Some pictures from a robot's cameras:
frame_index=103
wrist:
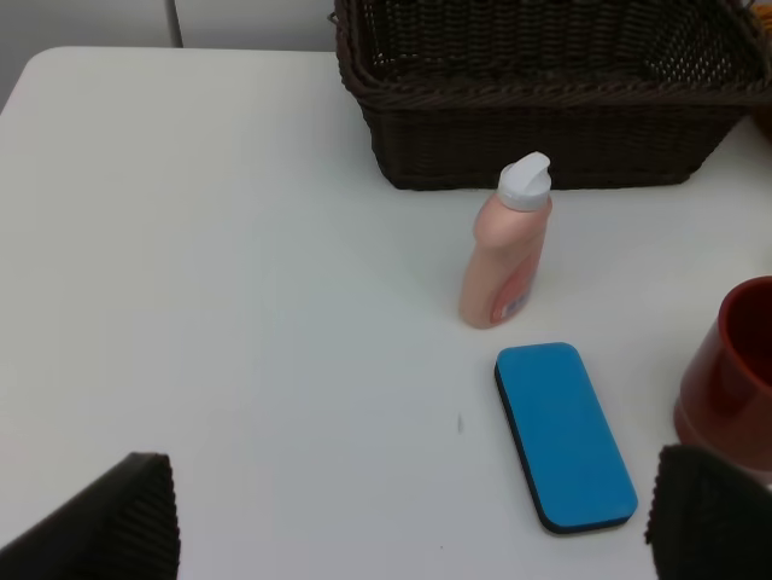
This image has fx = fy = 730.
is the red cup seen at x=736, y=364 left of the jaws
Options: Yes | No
No

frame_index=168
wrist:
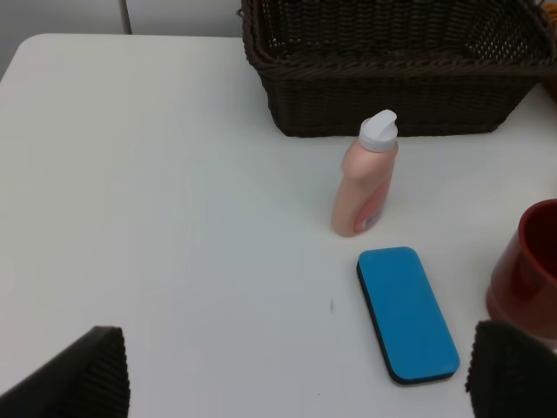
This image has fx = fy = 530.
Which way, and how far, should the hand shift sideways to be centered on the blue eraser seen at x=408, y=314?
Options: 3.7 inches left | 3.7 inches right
3.7 inches right

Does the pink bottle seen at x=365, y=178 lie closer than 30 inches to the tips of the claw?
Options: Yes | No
Yes

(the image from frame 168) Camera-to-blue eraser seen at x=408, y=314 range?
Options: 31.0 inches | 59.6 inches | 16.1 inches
16.1 inches

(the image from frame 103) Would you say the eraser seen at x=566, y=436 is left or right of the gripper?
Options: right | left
right

